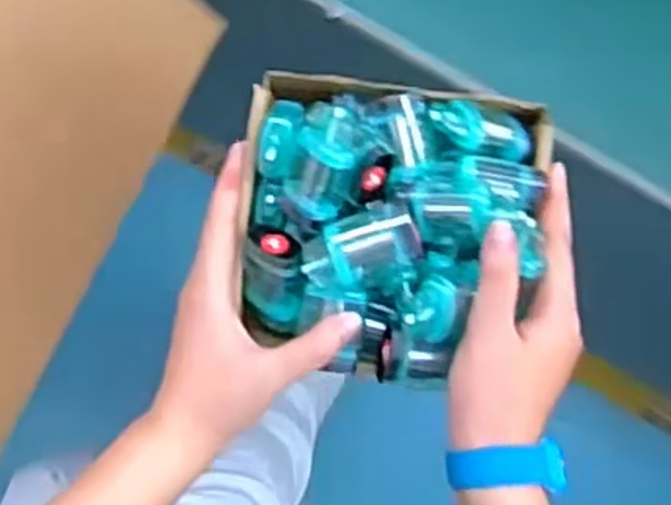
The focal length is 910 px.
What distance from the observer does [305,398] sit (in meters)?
0.977

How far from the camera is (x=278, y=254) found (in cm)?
46.5

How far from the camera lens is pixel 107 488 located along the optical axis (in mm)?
438

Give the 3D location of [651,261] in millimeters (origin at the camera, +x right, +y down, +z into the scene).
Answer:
(468, 13, 1385)

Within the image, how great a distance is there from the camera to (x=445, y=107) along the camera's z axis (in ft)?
1.574

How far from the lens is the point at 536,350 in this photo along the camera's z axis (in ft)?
1.502

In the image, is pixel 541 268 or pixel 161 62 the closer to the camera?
pixel 541 268

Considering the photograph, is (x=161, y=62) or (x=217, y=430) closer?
(x=217, y=430)

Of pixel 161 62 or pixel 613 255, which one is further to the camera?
pixel 613 255

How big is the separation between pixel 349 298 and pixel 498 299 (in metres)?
0.075

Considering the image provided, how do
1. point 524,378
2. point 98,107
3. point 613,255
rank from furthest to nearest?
point 613,255 > point 98,107 > point 524,378

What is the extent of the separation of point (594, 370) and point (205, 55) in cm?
100.2

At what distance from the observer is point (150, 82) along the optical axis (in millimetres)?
678

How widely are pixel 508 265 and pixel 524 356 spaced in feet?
0.149

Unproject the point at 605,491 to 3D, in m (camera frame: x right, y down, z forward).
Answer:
(0.438, 0.388, 1.524)

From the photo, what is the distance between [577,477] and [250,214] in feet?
3.911

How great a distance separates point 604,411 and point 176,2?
1.092 metres

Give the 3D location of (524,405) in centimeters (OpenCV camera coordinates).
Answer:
(9.2, 7.5, 45.6)

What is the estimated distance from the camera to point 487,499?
451 millimetres

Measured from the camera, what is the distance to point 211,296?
0.468 metres

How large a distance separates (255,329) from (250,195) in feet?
0.251

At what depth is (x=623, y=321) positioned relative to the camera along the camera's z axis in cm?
145.3

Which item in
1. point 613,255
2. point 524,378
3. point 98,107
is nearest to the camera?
point 524,378
